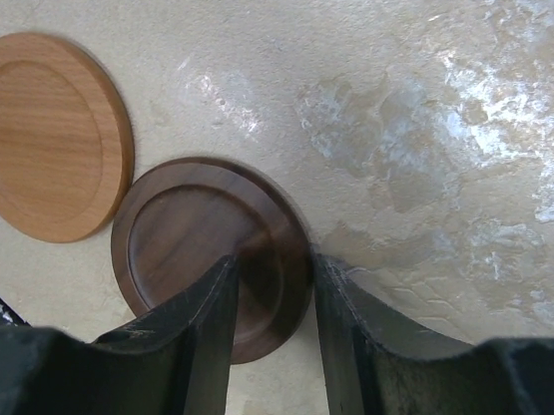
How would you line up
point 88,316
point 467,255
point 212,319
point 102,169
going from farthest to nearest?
point 88,316, point 102,169, point 467,255, point 212,319

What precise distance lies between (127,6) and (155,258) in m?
0.10

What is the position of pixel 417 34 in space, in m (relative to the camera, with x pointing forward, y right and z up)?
(0.124, 0.044, 0.054)

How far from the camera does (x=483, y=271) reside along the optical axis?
134 millimetres

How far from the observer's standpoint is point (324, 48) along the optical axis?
133 mm

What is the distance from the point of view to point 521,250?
0.13 meters

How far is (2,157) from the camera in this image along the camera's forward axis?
0.18 m

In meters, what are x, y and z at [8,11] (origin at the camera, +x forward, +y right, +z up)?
(0.166, -0.113, 0.083)

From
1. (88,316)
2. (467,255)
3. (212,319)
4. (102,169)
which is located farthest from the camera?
(88,316)

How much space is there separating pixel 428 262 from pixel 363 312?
0.06m

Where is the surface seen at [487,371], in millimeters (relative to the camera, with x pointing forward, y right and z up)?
(33, 18, -14)

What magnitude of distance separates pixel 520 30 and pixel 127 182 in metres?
0.15

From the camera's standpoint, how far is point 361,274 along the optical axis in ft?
0.48

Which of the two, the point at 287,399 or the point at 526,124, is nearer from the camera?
the point at 526,124

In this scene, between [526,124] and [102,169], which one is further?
[102,169]

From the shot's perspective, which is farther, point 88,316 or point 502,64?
point 88,316

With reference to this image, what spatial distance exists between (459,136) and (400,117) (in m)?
0.02

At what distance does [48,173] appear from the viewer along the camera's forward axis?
0.565 ft

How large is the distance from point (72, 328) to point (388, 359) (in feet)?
0.64

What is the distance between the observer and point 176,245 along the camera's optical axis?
161 mm

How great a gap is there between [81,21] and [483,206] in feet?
0.55

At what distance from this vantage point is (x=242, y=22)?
0.14 meters

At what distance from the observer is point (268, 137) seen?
0.477 ft
